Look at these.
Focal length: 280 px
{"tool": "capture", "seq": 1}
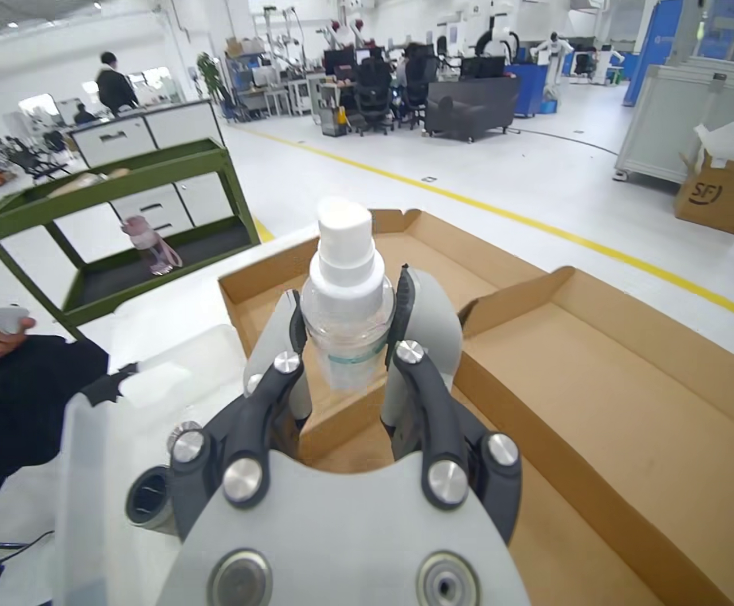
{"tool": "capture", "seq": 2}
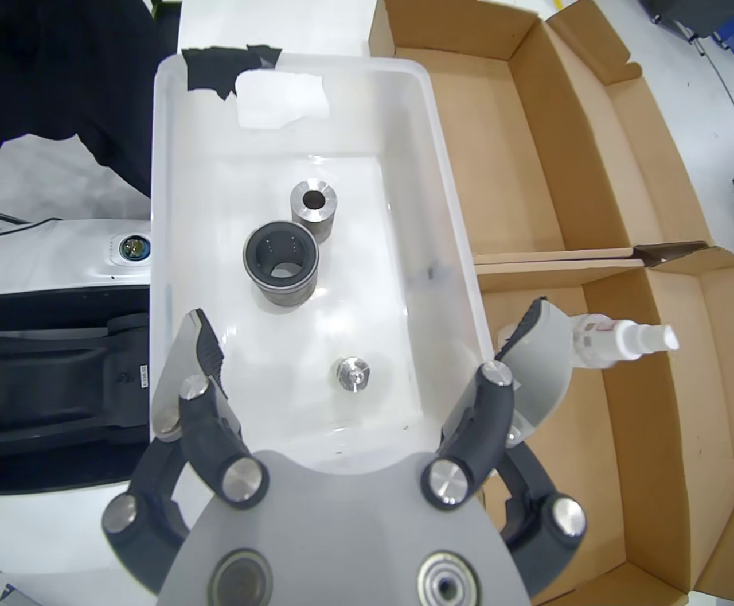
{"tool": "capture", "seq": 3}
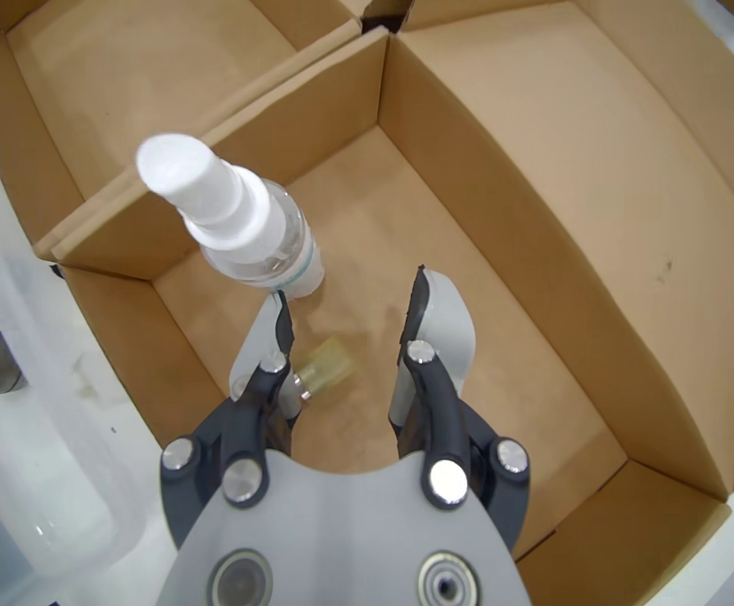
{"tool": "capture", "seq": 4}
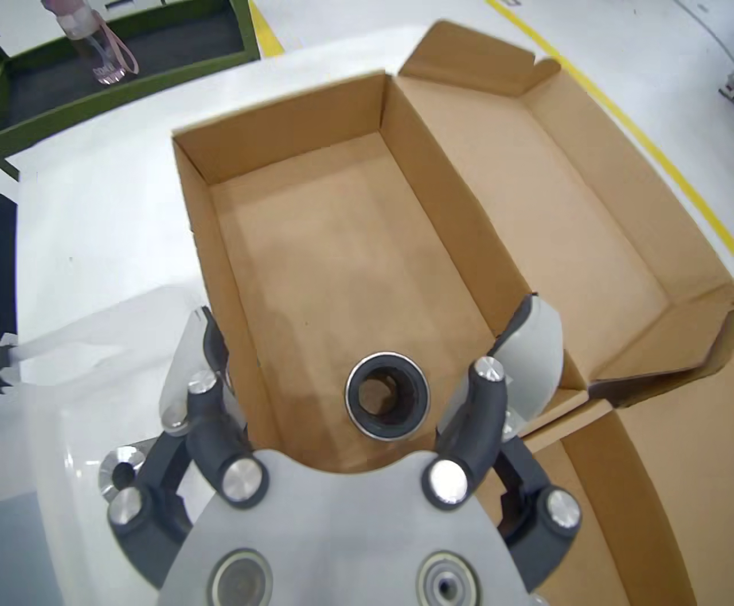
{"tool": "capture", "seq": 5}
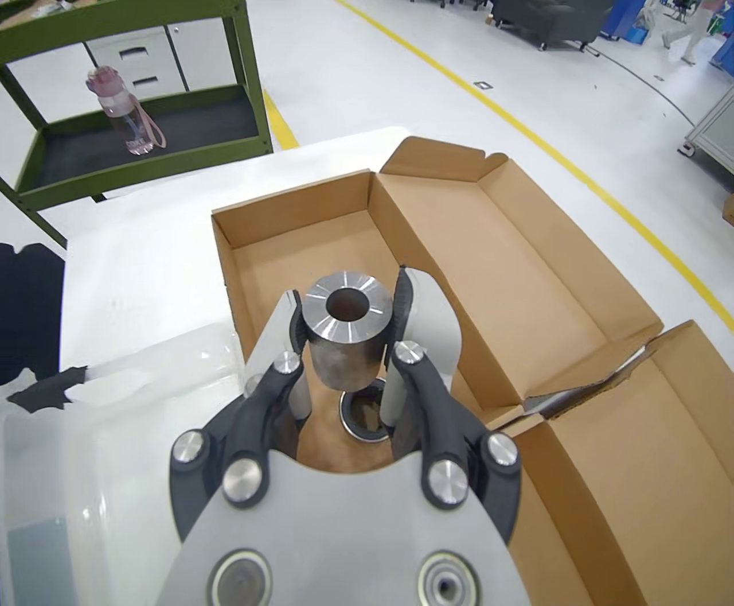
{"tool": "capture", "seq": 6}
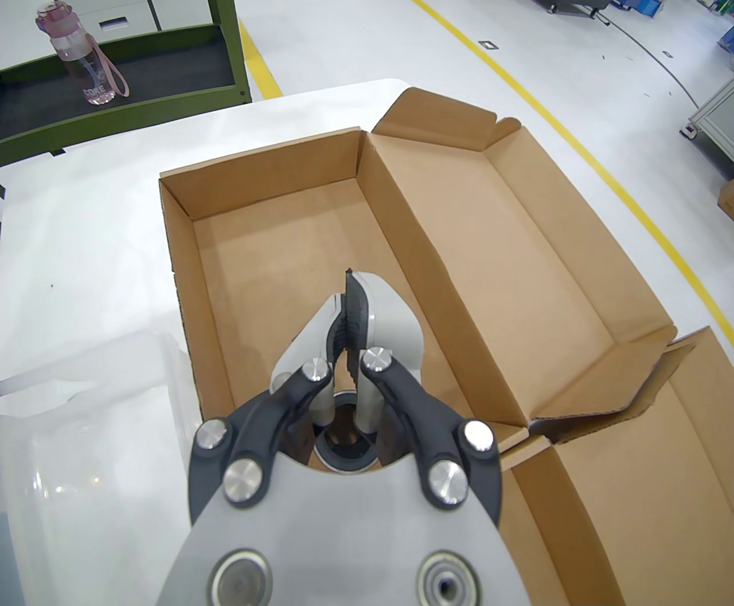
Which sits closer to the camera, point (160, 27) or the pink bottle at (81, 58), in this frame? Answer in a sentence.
Pretty sure it's the pink bottle at (81, 58).
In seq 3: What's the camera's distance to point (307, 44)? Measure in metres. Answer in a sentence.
I'd say 0.19m.
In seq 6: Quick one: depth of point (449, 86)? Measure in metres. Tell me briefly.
Somewhere near 1.46m.
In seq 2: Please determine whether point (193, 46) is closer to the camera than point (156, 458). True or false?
False.
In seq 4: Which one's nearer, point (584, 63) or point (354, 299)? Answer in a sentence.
That would be point (354, 299).
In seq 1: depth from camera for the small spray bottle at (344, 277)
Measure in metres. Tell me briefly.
About 0.09m from the camera.
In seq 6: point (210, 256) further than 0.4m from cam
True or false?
False.
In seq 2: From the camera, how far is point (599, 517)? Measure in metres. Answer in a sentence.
It's 0.25m away.
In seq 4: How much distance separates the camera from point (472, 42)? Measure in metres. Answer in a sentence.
Its depth is about 0.25m.
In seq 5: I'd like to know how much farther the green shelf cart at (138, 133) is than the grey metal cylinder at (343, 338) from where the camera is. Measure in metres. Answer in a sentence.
That's about 0.63m.
